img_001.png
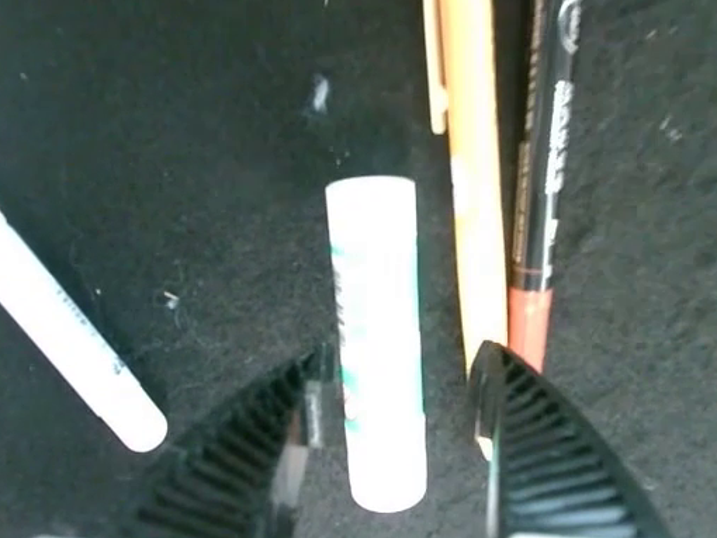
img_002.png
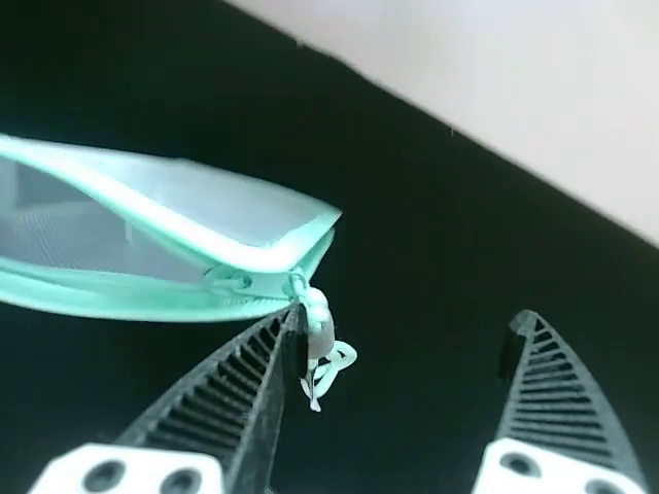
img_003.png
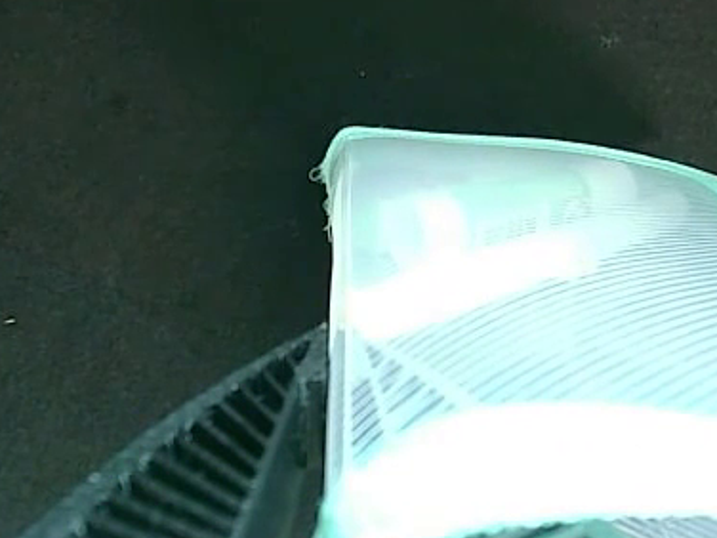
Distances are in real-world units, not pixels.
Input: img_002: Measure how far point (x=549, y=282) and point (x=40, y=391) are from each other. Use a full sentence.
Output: The distance of point (x=549, y=282) from point (x=40, y=391) is about 0.405 metres.
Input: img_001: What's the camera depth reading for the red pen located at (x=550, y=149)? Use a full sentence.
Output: The red pen located at (x=550, y=149) is at a depth of 0.157 metres.
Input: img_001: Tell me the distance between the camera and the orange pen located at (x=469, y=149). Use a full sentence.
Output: The camera sees the orange pen located at (x=469, y=149) at a depth of 0.154 metres.
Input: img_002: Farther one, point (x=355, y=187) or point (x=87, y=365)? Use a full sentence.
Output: As for point (x=355, y=187) and point (x=87, y=365), the farther away is point (x=355, y=187).
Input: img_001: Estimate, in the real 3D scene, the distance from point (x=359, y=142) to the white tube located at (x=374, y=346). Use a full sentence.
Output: The straight-line distance between point (x=359, y=142) and the white tube located at (x=374, y=346) is 0.052 metres.
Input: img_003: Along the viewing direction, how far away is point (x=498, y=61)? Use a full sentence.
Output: The range from the camera to point (x=498, y=61) is 0.201 metres.
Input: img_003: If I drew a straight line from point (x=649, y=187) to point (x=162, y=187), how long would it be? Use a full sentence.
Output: Point (x=649, y=187) and point (x=162, y=187) are 0.114 metres apart.
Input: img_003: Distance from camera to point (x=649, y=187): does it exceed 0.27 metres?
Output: No
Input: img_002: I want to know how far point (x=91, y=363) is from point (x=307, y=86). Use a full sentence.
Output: Point (x=307, y=86) lies at a distance from point (x=91, y=363) of about 0.319 metres.
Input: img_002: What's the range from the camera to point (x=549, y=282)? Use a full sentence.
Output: The distance from the camera to point (x=549, y=282) is 0.393 metres.
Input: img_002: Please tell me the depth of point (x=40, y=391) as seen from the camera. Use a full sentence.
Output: The image puts point (x=40, y=391) at a depth of 0.339 metres.
